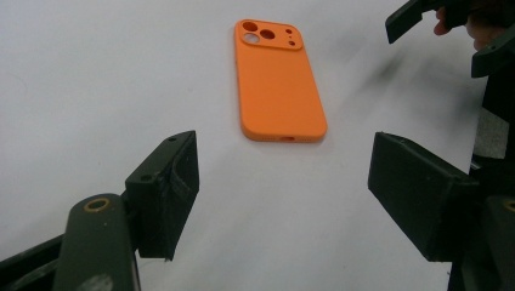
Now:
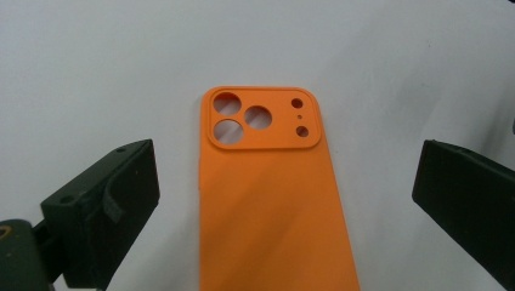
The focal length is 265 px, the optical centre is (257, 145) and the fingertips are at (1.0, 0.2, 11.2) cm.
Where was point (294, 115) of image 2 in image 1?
[287, 36]
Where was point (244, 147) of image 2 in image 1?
[261, 44]
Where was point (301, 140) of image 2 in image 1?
[291, 46]
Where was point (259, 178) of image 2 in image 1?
[269, 59]
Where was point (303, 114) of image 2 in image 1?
[292, 36]
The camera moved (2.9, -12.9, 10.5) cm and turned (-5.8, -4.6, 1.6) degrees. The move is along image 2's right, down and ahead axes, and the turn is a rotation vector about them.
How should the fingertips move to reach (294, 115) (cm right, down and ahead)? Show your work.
In image 1: (287, 36)
Lens distortion: small
With the camera's turn undone = (287, 36) rotated by (5.8, 4.6, -1.6) degrees = (307, 0)
Shift in y = 0 - 115 = -115 px
Pixels from centre = 0 - 145 = -145 px
Depth = (focal length * move down - pixels from centre * move ahead) / shift = (265 * (-12.9) - (-145) * 10.5) / (-115) = (-3418.5 - (-1522.5)) / (-115) = -1896 / (-115) = 16.5 cm
Right of the camera = (x - centre x) * depth / focal length = (294 - 257) * 16.5 / 265 = 2.3 cm
Down from the camera = (y - centre y) * depth / focal length = (115 - 145) * 16.5 / 265 = -1.9 cm
From the fingertips = (right, down, depth) - fingertips = (2.3, -1.9, 16.5) - (1.0, 0.2, 11.2) = (1.3, -2.1, 5.3) cm
Between the fingers? no
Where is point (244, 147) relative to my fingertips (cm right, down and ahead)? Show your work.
In image 1: (261, 44)
Lens distortion: small
With the camera's turn undone = (261, 44) rotated by (5.8, 4.6, -1.6) degrees = (280, 11)
Shift in y = 11 - 147 = -136 px
Pixels from centre = 11 - 145 = -134 px
Depth = (focal length * move down - pixels from centre * move ahead) / shift = (265 * (-12.9) - (-134) * 10.5) / (-136) = (-3418.5 - (-1407)) / (-136) = -2011.5 / (-136) = 14.8 cm
Right of the camera = (x - centre x) * depth / focal length = (244 - 257) * 14.8 / 265 = -0.7 cm
Down from the camera = (y - centre y) * depth / focal length = (147 - 145) * 14.8 / 265 = 0.1 cm
From the fingertips = (right, down, depth) - fingertips = (-0.7, 0.1, 14.8) - (1.0, 0.2, 11.2) = (-1.7, -0.1, 3.6) cm
Between the fingers? no
